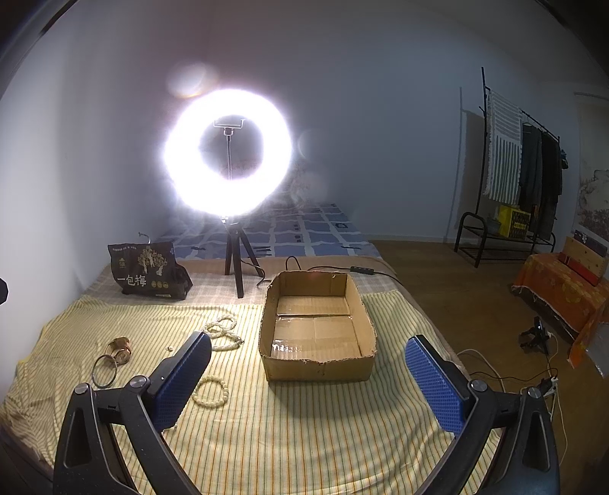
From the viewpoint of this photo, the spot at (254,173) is 48.7 centimeters away.
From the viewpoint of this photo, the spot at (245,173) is 48.7 centimeters away.
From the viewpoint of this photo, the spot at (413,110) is 147.3 centimeters away.
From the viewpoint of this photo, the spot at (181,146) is 41.8 centimeters away.
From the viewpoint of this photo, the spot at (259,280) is 63.3 centimeters away.
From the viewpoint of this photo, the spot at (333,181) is 171.5 centimeters away.
